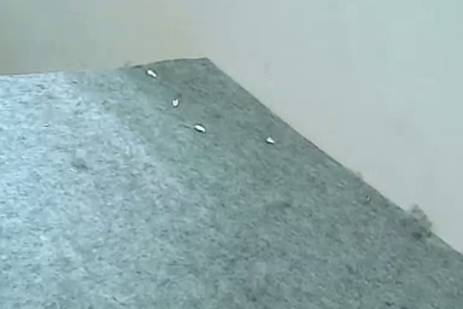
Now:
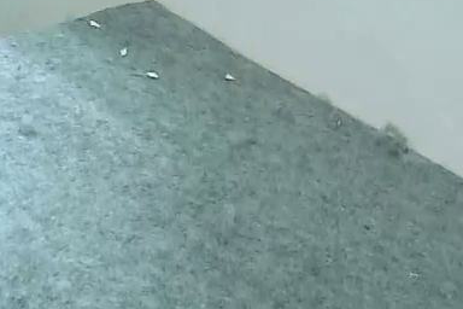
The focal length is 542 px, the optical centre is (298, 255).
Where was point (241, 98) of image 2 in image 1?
[280, 162]
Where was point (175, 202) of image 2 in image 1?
[209, 252]
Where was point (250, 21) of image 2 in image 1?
[295, 92]
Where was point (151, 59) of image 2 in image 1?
[200, 113]
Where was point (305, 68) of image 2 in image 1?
[341, 142]
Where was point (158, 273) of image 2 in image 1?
out of view
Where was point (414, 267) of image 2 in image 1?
out of view
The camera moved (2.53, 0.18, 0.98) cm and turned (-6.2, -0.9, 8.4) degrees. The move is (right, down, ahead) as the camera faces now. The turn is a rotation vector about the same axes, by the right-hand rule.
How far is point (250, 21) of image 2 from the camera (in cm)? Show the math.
Match in image 1: (295, 92)
Lens distortion: small
With the camera's turn undone = (295, 92) rotated by (6.2, 0.9, -8.4) degrees = (274, 28)
Parallax in x = 274 − 250 = 24 px
Pixels from centre = 274 − 298 = -24 px
Depth = (focal length × move right − pixels from centre × move ahead) / parallax = (542 × 2.53 − (-24) × 0.98) / 24 = (1371.26 − (-23.52)) / 24 = 1394.78 / 24 = 58.1 cm
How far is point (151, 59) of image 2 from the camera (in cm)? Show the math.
Match in image 1: (200, 113)
Lens distortion: small
With the camera's turn undone = (200, 113) rotated by (6.2, 0.9, -8.4) degrees = (181, 65)
Parallax in x = 181 − 151 = 30 px
Pixels from centre = 181 − 298 = -117 px
Depth = (focal length × move right − pixels from centre × move ahead) / parallax = (542 × 2.53 − (-117) × 0.98) / 30 = (1371.26 − (-114.66)) / 30 = 1485.92 / 30 = 49.5 cm
